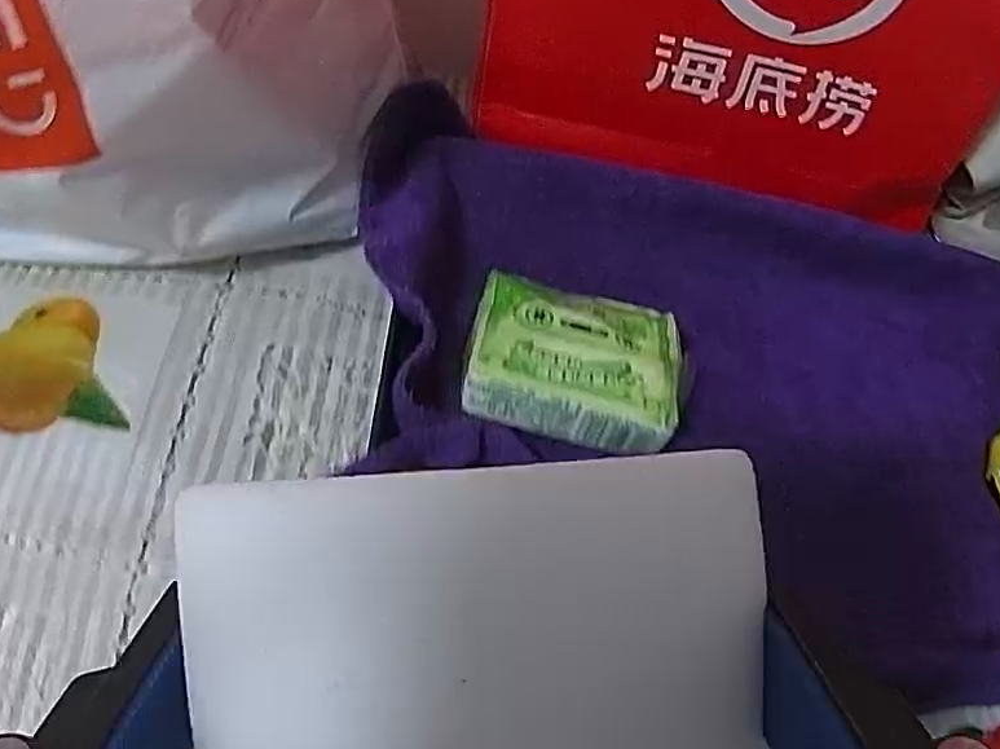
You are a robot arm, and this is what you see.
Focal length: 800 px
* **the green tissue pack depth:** 10.5 in
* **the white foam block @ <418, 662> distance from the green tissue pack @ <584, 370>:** 7.1 in
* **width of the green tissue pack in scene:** 2.9 in
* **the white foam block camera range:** 3.8 in
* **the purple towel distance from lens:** 13.1 in
